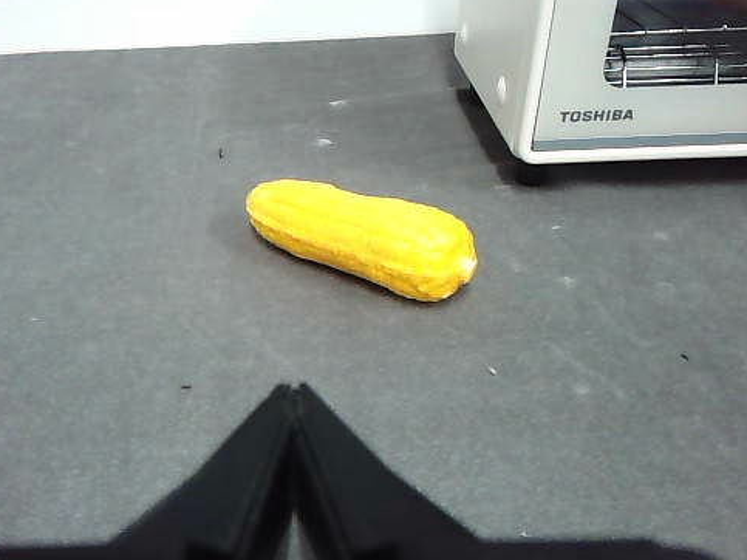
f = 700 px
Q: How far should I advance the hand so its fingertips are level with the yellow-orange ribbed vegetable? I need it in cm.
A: 20.4 cm.
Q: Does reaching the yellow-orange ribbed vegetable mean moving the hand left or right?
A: Right.
